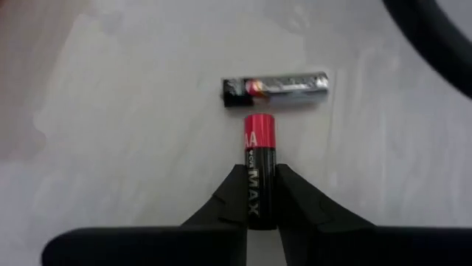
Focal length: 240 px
Toward the AA battery seen at (259, 179), how far does the silvery battery seen at (275, 89) need to go in each camera direction: left/right, up/down, forward/back?
A) left 0.3 inches, down 1.5 inches and back 0.4 inches
B) left 0.3 inches, up 1.5 inches and back 0.4 inches
A)
Is the AA battery seen at (259, 179) less than 1 inch in width?
A) No
B) Yes
B)
